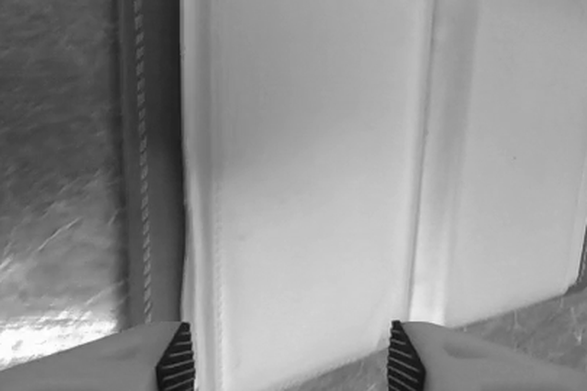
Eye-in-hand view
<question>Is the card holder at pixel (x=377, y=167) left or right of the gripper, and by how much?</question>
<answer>The horizontal offset in the image from the tool tip to the card holder at pixel (x=377, y=167) is 2.1 centimeters to the right.</answer>
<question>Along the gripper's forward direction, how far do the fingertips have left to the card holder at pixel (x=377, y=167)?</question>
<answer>In the pointing direction, the distance still to close between the jaws and the card holder at pixel (x=377, y=167) is 5.4 centimeters.</answer>
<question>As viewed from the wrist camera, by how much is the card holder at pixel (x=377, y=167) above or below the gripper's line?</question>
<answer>In the eye-in-hand camera, the up/down gap between the gripper's aim and the card holder at pixel (x=377, y=167) is 0.5 centimeters up.</answer>
